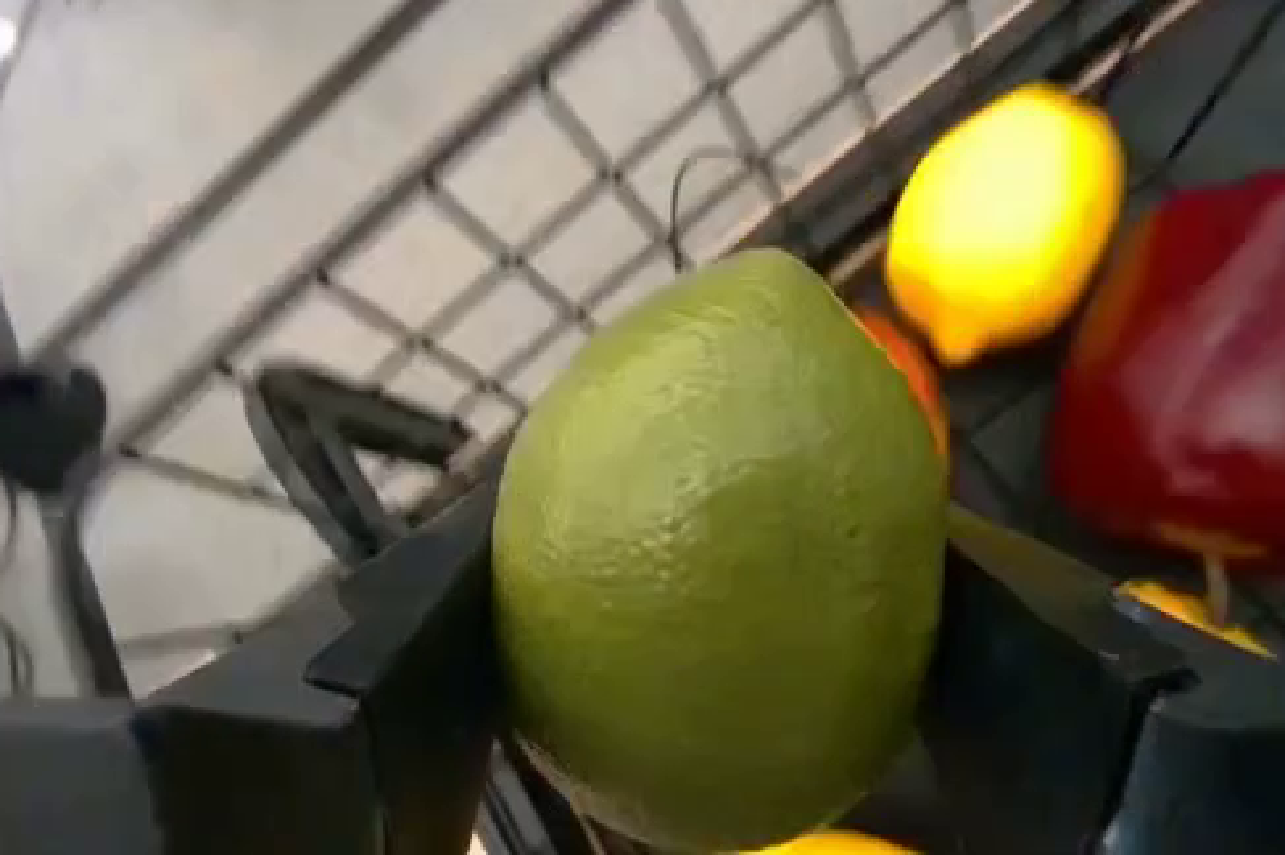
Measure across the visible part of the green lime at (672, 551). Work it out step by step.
Actual size ≈ 4.3 cm
Edges: (492, 551), (943, 551)
Size in pixels = 943 - 492 = 451 px
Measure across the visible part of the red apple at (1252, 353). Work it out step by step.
Actual size ≈ 8.0 cm
Edges: (1252, 178), (1252, 576)
Size in pixels = 576 - 178 = 398 px
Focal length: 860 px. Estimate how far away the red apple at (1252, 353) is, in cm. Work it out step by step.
Distance from the camera = focal length × actual size / size in pixels = 860 × 8.0 / 398 = 17.3 cm
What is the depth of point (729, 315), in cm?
8.2
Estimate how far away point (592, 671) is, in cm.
7.6
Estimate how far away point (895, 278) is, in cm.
21.2
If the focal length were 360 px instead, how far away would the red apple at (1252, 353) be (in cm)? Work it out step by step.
Distance from the camera = focal length × actual size / size in pixels = 360 × 8.0 / 398 = 7.2 cm
